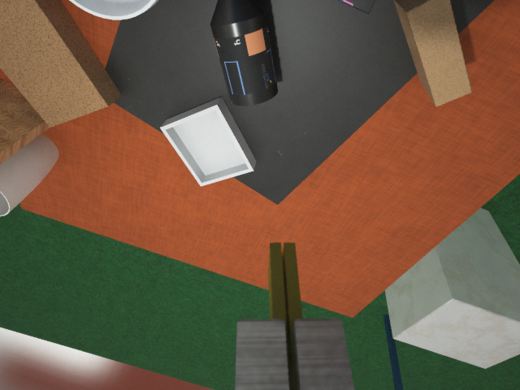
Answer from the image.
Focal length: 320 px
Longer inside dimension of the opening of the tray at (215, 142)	10.9 centimetres
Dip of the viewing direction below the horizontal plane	49 deg
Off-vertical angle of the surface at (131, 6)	19 deg
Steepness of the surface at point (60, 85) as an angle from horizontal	0 deg
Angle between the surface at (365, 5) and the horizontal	0 deg
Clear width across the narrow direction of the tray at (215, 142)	9.2 centimetres
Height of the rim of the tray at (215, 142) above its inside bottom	2.1 centimetres
